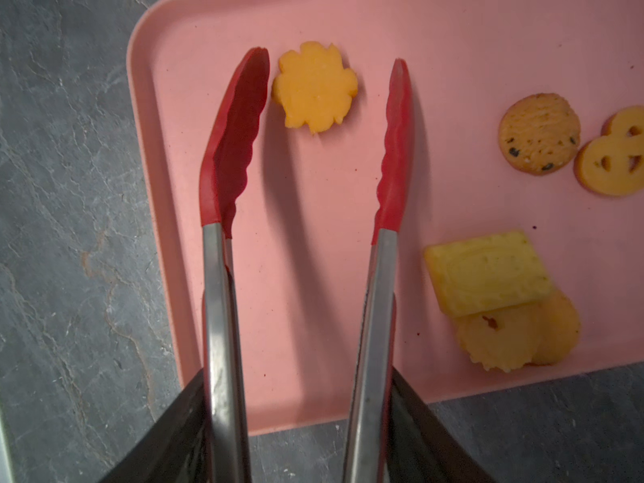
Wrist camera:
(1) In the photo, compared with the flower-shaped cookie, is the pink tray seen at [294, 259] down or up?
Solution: down
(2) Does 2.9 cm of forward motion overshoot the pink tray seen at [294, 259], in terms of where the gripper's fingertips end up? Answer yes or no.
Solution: no
